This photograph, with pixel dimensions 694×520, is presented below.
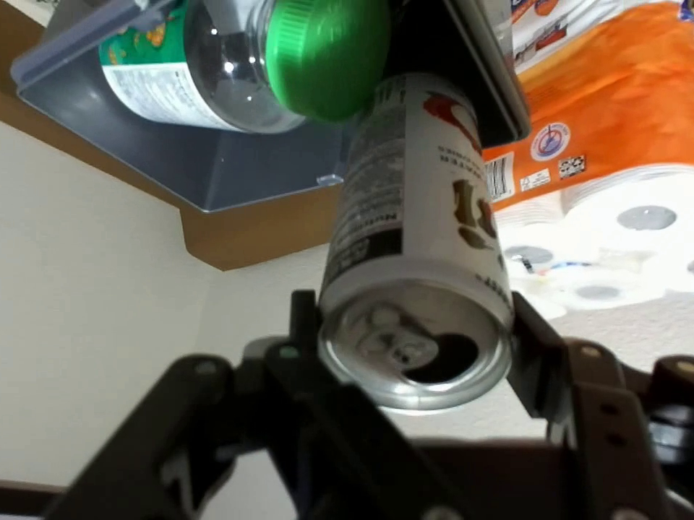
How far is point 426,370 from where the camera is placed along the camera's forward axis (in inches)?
6.10

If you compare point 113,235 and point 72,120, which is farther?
point 113,235

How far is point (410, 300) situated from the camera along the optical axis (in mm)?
143

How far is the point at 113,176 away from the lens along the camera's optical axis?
1.187m

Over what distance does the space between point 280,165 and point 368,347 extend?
0.182 m

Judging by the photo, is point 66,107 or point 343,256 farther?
point 66,107

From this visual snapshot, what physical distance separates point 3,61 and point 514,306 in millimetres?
1163

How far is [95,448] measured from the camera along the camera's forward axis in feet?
3.516

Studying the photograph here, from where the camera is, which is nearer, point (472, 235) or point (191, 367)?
point (191, 367)

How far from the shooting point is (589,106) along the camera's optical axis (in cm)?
43.9

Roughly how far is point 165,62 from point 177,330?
3.615 ft

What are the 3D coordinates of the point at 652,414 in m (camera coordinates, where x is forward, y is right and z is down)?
(0.120, 0.066, 0.034)

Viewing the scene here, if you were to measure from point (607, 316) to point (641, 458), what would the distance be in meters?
0.675

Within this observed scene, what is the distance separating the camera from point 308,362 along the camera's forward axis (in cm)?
11.9

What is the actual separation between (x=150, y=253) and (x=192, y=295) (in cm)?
14.8

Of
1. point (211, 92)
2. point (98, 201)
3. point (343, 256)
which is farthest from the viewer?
point (98, 201)

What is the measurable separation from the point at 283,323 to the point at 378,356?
959 millimetres

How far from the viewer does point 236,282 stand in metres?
1.255

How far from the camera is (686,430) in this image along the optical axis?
0.120 meters

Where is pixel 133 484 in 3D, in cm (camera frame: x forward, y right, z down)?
(8.1, -3.4, 3.5)

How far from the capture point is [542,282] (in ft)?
1.811

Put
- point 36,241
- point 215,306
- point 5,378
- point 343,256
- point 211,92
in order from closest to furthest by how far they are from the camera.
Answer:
point 343,256, point 211,92, point 5,378, point 36,241, point 215,306

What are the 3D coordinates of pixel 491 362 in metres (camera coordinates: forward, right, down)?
(0.151, 0.040, 0.029)
